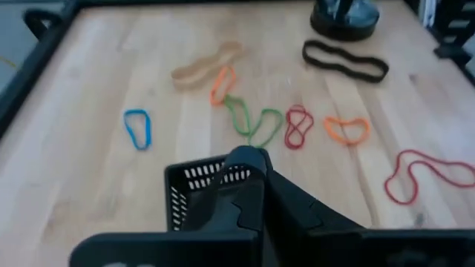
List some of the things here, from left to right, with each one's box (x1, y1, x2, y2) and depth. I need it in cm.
1. black plastic basket: [165, 155, 253, 231]; 26.7 cm
2. tan rubber band: [171, 42, 243, 89]; 39.8 cm
3. orange rubber band: [209, 66, 236, 106]; 36.4 cm
4. green rubber band: [223, 94, 251, 136]; 36.2 cm
5. red rubber band: [284, 105, 314, 150]; 33.5 cm
6. black round base: [310, 0, 379, 42]; 42.6 cm
7. orange rubber band: [324, 116, 370, 145]; 34.0 cm

